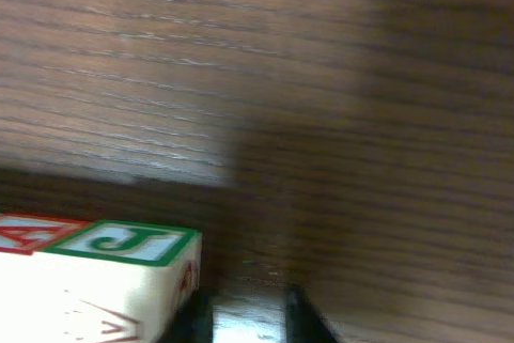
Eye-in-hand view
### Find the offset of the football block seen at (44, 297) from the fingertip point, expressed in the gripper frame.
left 44 millimetres, then up 16 millimetres, then back 11 millimetres

